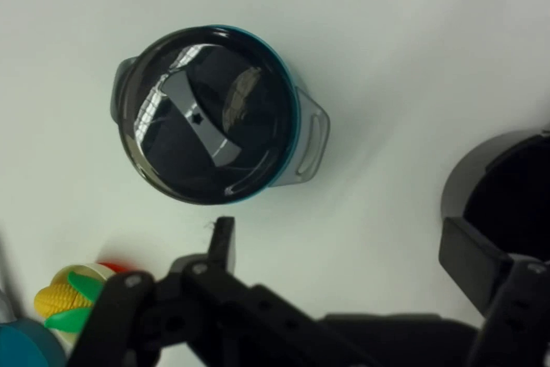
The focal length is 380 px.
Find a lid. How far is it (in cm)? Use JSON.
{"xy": [209, 101], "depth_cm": 23.0}
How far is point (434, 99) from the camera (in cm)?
28.2
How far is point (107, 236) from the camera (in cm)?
37.4
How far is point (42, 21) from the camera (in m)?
0.363
